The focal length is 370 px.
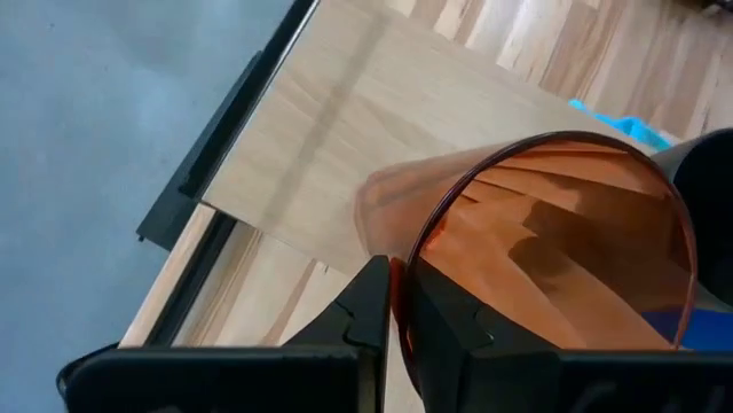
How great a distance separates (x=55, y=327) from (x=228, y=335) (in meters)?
1.084

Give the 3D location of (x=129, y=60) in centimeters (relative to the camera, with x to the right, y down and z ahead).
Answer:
(-78.9, -49.3, 121.1)

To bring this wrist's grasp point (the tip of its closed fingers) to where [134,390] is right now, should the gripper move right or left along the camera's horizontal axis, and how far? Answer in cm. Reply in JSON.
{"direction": "left", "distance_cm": 3.3}

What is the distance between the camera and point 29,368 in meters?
1.071

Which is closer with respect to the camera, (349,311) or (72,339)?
(349,311)

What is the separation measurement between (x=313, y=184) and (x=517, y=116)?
159mm

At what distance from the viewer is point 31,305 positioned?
3.582ft

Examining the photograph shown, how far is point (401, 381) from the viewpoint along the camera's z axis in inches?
15.09

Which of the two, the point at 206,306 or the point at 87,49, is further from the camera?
the point at 87,49

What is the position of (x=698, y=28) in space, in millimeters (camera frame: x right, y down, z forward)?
(426, -235, 475)

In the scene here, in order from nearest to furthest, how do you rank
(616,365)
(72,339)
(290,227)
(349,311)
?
(616,365)
(349,311)
(290,227)
(72,339)

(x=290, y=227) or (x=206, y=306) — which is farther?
(x=206, y=306)

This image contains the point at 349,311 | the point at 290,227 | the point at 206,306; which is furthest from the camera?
the point at 206,306

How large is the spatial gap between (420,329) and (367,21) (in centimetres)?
25.5

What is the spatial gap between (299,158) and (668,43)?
508mm

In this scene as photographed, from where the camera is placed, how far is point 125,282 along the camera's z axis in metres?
1.125

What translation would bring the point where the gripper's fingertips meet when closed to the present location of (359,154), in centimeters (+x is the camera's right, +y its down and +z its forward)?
(-1.7, -5.8, 15.0)

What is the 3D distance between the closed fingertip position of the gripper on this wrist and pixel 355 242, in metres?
0.152

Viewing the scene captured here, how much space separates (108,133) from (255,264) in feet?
3.611

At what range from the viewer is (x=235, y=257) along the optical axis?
395mm

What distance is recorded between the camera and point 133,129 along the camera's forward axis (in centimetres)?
118.4

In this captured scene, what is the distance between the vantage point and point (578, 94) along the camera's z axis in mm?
445

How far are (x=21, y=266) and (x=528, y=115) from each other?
4.746 ft

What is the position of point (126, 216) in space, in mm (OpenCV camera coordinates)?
(-758, 20, 1150)

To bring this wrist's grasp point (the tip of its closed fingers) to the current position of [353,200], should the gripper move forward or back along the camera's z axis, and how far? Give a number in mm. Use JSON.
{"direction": "forward", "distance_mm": 148}

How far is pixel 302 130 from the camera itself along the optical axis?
0.264 meters

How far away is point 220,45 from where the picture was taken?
1.249m
